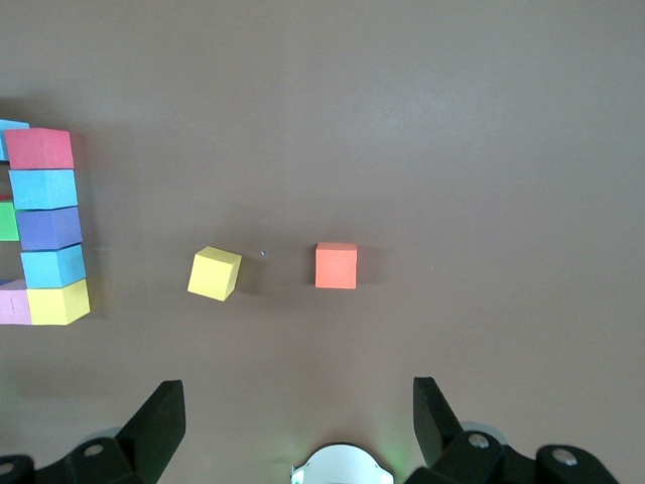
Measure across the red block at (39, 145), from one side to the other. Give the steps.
Physical span: about 5.9 cm
Edge pixels: (39, 128), (39, 168)
Apparent span = 168 - 128 = 40 px
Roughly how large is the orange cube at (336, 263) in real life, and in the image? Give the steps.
Physical span: about 6.9 cm
Edge pixels: (335, 287), (337, 243)
Apparent span = sqrt((337 - 335)^2 + (287 - 243)^2) = 44 px
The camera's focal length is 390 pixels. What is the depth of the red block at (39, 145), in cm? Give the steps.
Distance from the camera = focal length * physical span / apparent span = 390 * 5.9 / 40 = 57.5 cm
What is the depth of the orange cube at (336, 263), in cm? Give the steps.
Distance from the camera = focal length * physical span / apparent span = 390 * 6.9 / 44 = 61.2 cm
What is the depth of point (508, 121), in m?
0.593
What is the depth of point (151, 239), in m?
0.662
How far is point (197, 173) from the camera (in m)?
0.635
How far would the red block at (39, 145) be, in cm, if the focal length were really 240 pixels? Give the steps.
Distance from the camera = focal length * physical span / apparent span = 240 * 5.9 / 40 = 35.4 cm
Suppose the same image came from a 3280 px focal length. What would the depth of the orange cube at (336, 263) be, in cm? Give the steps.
Distance from the camera = focal length * physical span / apparent span = 3280 * 6.9 / 44 = 514.4 cm
